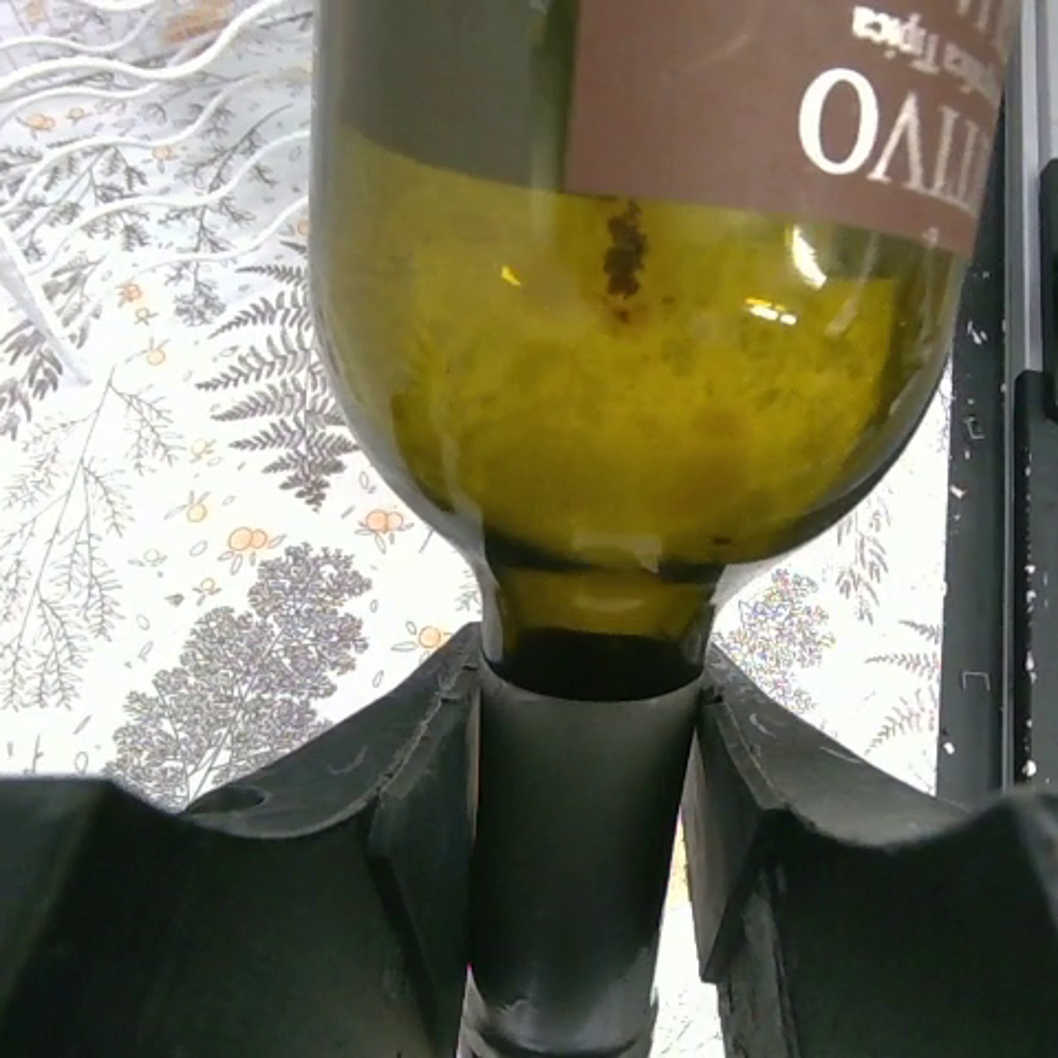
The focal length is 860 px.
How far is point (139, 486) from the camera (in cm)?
38.7
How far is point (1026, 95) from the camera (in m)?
0.580
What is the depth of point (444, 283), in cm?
7.8
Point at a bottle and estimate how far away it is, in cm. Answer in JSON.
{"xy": [642, 247], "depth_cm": 7.3}
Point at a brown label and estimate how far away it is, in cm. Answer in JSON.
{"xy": [818, 109], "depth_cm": 7.2}
